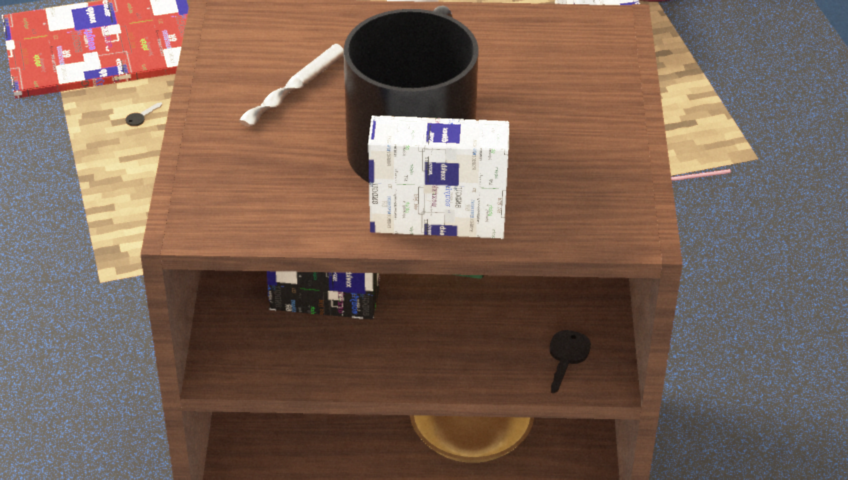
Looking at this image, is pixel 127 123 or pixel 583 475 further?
pixel 127 123

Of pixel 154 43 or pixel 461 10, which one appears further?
pixel 154 43

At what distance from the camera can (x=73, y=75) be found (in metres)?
1.813

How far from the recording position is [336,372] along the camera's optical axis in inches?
45.52

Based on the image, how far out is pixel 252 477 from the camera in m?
1.259

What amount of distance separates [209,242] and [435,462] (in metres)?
0.304

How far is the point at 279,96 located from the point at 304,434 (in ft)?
0.917

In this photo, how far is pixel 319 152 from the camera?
1116mm

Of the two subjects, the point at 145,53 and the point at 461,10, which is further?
the point at 145,53

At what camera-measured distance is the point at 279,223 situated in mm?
1068

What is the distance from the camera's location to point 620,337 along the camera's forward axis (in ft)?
3.877

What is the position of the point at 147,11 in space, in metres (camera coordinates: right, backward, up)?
(-0.304, -1.895, 0.251)

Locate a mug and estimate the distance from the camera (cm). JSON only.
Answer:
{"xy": [406, 63], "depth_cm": 111.8}

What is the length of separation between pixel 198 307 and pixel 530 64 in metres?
0.285

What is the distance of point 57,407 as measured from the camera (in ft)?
4.907

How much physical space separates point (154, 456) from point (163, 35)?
1.890 ft

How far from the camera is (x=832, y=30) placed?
1.898 m

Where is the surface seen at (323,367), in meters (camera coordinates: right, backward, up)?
(-0.068, -1.159, -0.086)
